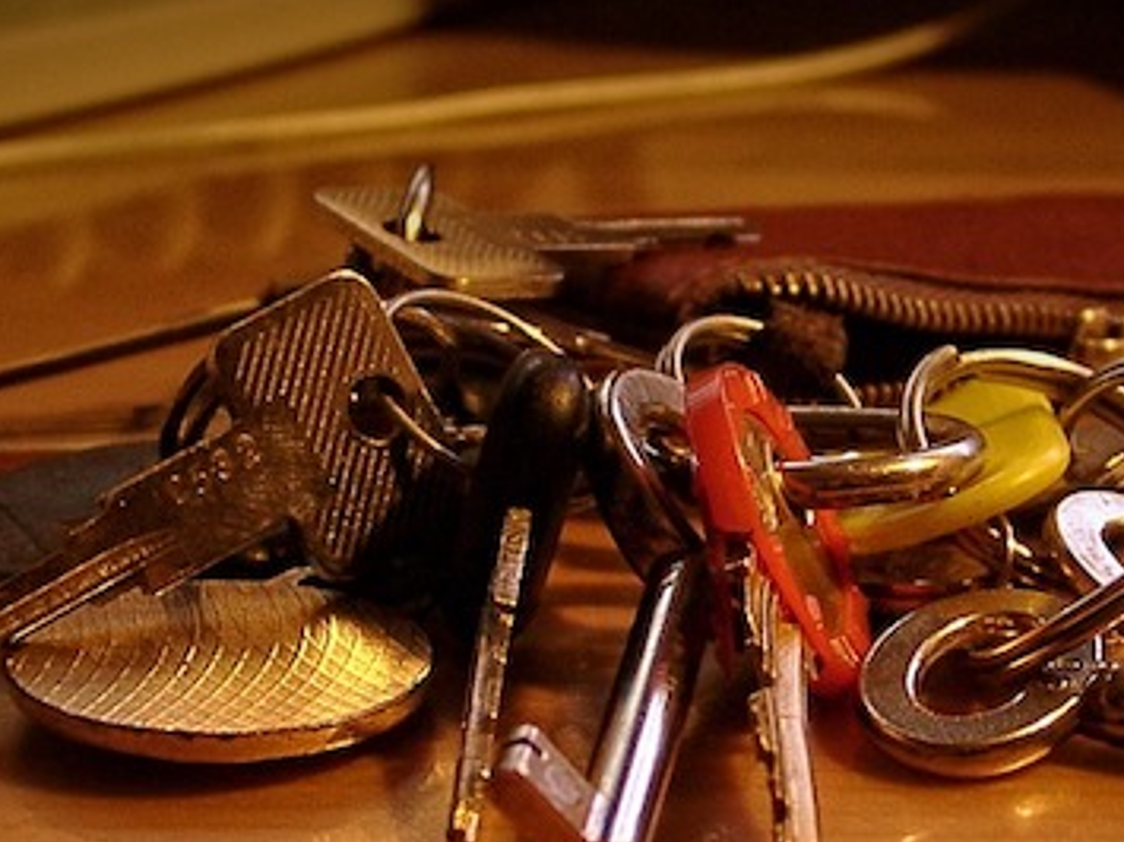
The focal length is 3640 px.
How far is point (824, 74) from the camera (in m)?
0.475
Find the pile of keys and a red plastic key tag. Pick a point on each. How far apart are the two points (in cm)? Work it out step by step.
Pile of keys: pixel (732, 552), depth ≈ 27.8 cm
Red plastic key tag: pixel (767, 517), depth ≈ 27.9 cm
Gap across the image ≈ 0.4 cm
Depth gap = 27.9 - 27.8 = 0.1 cm
Distance = sqrt(gap across the image^2 + depth gap^2) = sqrt(0.4^2 + 0.1^2) = 0.4 cm
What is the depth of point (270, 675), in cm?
27.7
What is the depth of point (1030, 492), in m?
0.294
